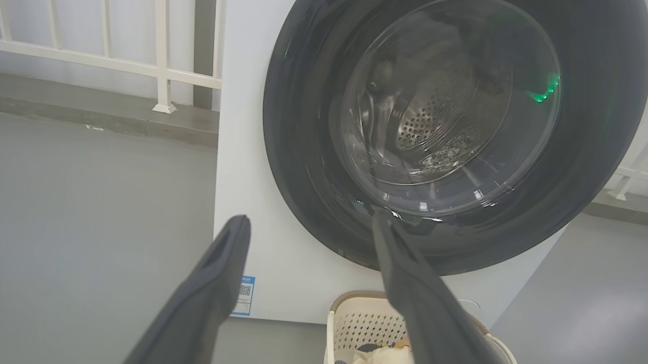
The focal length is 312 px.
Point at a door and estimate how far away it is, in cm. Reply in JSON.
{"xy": [307, 134], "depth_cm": 40.1}
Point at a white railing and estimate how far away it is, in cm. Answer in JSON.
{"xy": [105, 62], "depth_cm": 116.5}
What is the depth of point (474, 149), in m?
0.488
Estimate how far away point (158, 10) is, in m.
1.069
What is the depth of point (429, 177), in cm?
51.2
